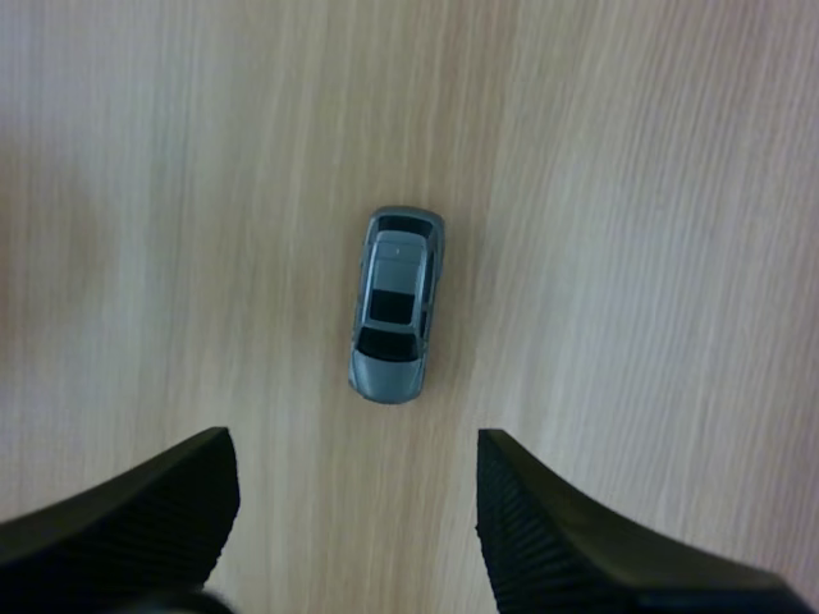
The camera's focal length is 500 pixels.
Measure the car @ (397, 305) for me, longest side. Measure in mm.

67

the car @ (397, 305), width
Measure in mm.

25

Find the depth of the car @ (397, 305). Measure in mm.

162

